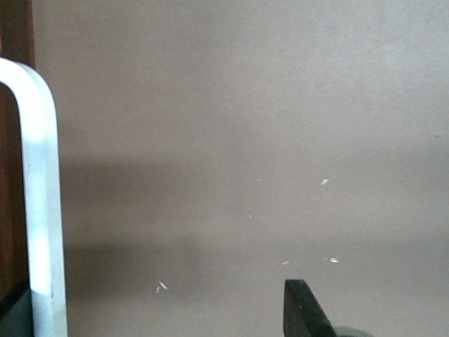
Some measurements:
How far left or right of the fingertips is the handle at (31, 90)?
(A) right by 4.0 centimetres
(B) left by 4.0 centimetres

(B)

